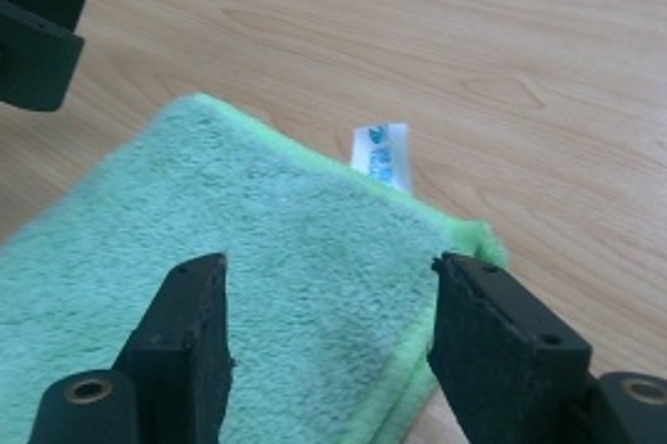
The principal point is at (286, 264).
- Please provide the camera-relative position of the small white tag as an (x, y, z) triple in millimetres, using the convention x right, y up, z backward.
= (29, 39, -168)
